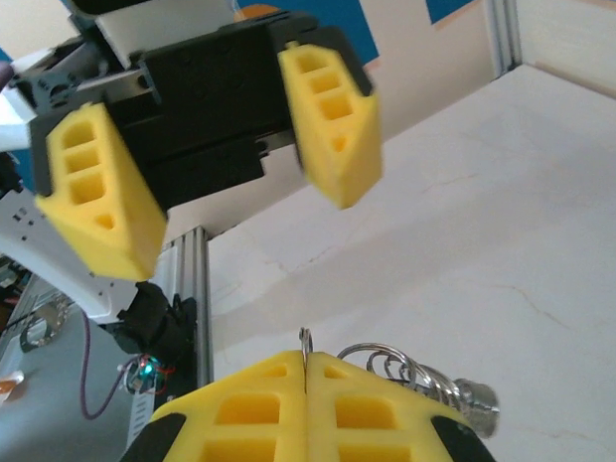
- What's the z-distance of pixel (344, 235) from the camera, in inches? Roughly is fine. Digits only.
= 25
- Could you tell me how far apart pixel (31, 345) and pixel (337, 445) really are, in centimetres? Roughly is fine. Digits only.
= 101
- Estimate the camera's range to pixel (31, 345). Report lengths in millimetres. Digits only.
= 830
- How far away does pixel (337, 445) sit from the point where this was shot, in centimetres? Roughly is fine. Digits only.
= 6
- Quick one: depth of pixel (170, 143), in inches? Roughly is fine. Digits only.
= 7
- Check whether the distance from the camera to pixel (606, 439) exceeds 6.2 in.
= Yes.
